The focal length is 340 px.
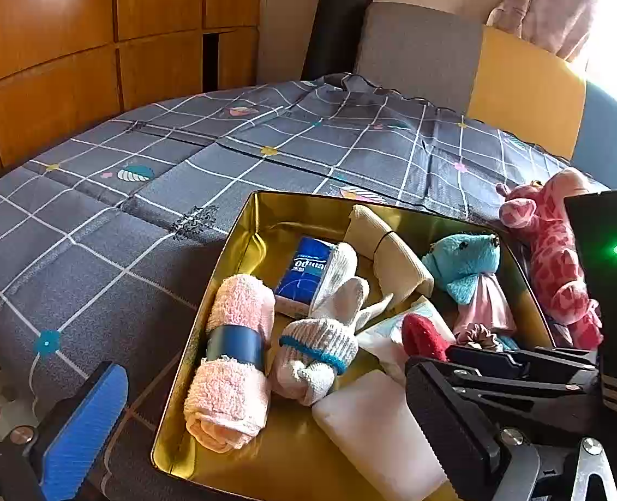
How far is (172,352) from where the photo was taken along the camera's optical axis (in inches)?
9.17

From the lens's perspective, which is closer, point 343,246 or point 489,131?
point 343,246

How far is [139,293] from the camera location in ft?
0.883

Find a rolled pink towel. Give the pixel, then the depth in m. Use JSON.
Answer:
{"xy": [233, 359], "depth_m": 0.195}

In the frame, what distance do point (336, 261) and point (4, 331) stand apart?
312 mm

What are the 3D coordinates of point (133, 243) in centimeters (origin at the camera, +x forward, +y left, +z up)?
(31.7, 18.1, 0.8)

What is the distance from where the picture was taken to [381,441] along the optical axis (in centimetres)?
16.5

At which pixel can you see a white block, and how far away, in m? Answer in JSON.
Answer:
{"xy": [378, 435], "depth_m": 0.170}

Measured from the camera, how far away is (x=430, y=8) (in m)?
0.818

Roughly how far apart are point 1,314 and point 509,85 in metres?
1.211

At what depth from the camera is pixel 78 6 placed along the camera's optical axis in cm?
47.3

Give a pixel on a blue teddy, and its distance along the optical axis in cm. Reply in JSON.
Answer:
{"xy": [468, 261], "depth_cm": 27.7}

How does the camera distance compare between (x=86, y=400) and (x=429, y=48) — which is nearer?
(x=86, y=400)

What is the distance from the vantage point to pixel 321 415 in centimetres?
19.3

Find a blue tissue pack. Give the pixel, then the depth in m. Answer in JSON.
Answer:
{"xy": [304, 269], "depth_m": 0.277}

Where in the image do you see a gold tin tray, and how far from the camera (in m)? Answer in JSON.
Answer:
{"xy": [247, 239], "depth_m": 0.326}

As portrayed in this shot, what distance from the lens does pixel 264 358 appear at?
21.5 cm

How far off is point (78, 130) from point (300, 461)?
32.28 inches

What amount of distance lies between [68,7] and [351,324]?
32.92 inches

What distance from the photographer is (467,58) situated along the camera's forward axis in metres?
0.812

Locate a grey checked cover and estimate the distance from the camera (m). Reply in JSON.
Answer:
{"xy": [138, 190], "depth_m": 0.396}

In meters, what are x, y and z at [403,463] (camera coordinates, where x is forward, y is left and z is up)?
(0.149, -0.055, -0.112)

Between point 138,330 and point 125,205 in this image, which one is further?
point 125,205
